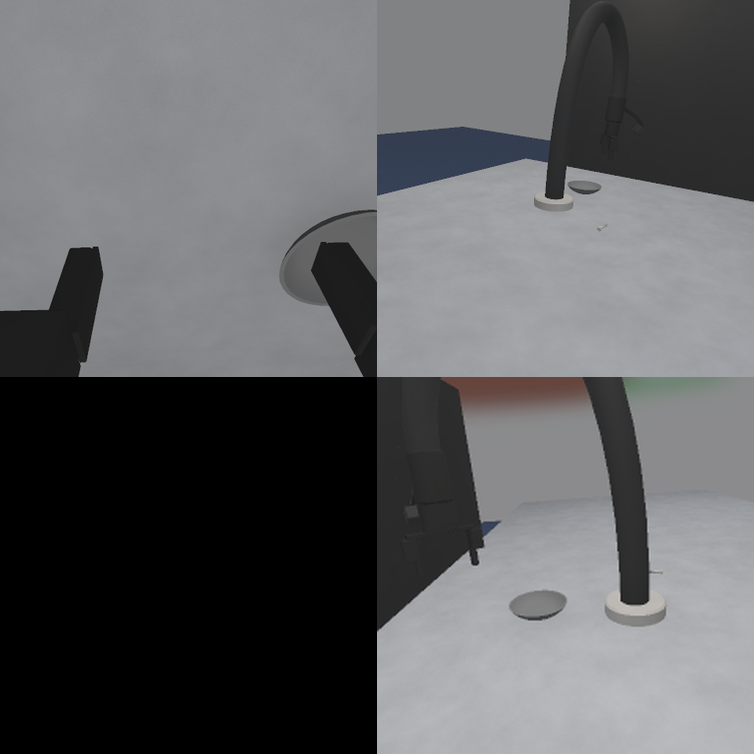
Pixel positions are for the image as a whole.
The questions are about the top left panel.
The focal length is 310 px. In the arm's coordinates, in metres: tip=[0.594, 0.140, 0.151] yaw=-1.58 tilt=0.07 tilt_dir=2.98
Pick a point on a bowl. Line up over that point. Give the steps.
Bowl: at (370, 241)
Spot straight below the gripper: (192, 141)
Error right in the image ≈ 0.119 m
Error up in the image ≈ -0.072 m
Image right, in the arm's axes = (cos(yaw), sin(yaw)) = (cos(-1.58), sin(-1.58)) = (-0.009, -1.000)
Image up, in the arm's axes = (-sin(yaw), cos(yaw)) = (1.000, -0.009)
Move = error right × image right + error up × image up = 0.119 × (-0.009, -1.000) + (-0.072) × (1.000, -0.009) = (-0.073, -0.118) m
New position = tip + move = (0.594, 0.140) + (-0.073, -0.118) = (0.521, 0.022) m
Distance to move = √((-0.073)² + (-0.118)²) = 0.139 m
Already lined up (within 0.02 m)? 0.139 ≥ 0.02, so no
